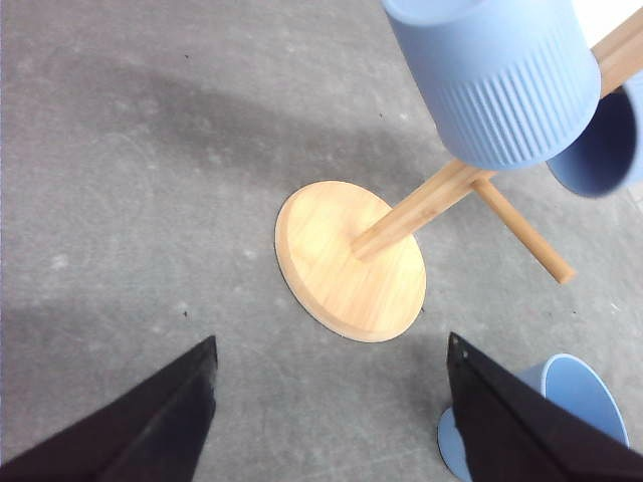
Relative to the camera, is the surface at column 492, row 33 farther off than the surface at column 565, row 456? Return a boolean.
true
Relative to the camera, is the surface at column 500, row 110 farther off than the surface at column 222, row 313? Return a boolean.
false
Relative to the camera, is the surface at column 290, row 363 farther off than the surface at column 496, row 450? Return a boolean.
true
